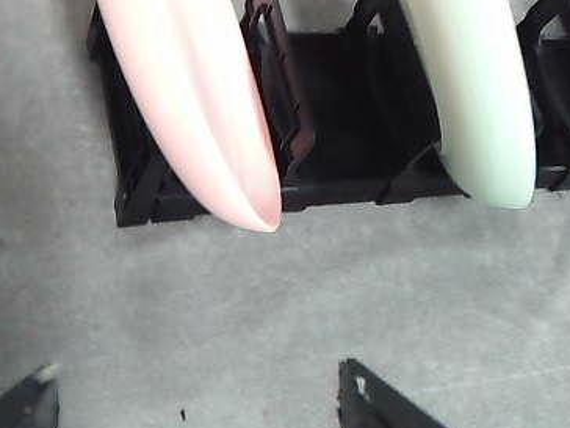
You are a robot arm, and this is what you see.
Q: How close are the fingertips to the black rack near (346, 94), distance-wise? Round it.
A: roughly 35 cm
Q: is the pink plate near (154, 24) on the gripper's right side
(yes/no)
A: no
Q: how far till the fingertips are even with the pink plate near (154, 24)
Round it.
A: Close to 16 cm.
